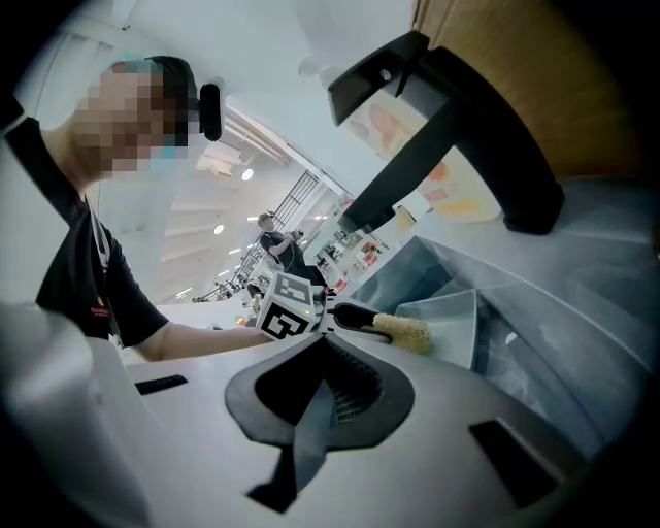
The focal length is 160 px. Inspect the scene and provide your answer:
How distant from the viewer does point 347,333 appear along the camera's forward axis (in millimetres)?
204

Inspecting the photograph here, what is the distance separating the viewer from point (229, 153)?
13.231 ft

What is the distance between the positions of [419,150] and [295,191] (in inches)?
274.63

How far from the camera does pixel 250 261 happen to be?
647.6 centimetres

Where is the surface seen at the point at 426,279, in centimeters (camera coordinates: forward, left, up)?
(30.1, -21.2, -4.7)

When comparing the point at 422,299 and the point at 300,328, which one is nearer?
the point at 300,328

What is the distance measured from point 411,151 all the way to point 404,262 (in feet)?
0.889

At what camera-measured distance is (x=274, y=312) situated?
0.180 m

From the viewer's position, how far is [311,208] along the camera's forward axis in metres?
6.418

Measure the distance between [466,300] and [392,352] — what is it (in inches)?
8.66

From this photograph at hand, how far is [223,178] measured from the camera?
449.0cm

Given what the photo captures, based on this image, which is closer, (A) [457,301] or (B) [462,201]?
(B) [462,201]

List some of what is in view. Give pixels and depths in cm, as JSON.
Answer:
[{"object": "pan", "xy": [455, 321], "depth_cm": 20.8}]

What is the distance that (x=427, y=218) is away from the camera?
286 mm

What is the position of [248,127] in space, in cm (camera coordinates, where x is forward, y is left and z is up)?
(357.5, 243.4, 399.2)

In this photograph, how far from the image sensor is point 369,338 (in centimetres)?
20.1

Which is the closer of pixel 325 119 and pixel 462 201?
pixel 462 201

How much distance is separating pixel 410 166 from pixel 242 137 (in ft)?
19.280
